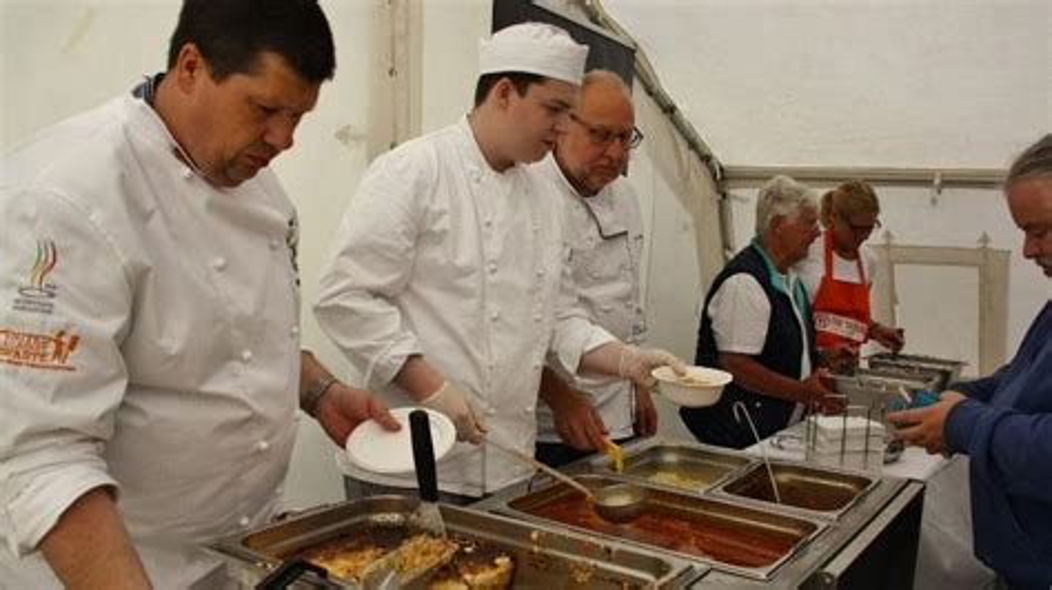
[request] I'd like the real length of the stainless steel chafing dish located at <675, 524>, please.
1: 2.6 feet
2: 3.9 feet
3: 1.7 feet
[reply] 3: 1.7 feet
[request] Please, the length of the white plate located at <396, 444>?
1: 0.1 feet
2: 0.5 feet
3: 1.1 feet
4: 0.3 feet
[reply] 2: 0.5 feet
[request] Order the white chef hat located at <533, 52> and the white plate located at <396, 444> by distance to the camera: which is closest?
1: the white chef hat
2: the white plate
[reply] 2: the white plate
